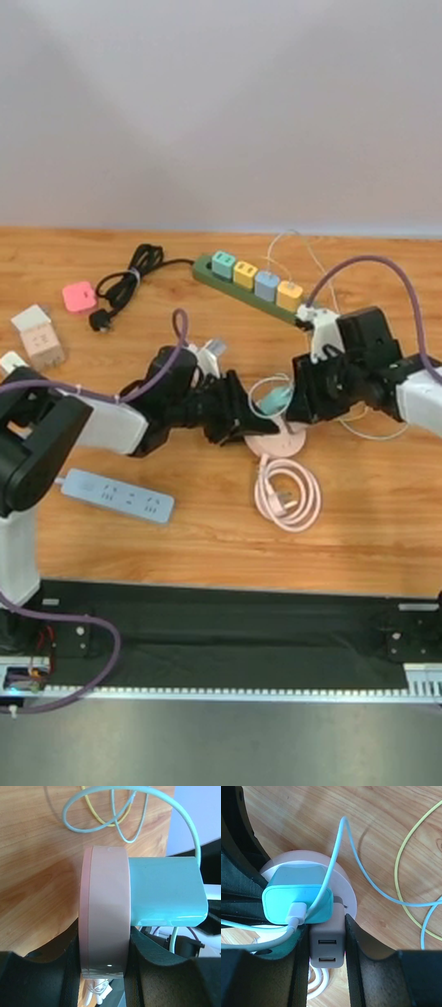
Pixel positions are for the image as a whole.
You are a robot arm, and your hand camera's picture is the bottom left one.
Input: How far away is the round pink socket at <104, 901> from the hand's fingertips? Use a full sentence.
Output: Right now, the round pink socket at <104, 901> is 5.7cm from the gripper tips.
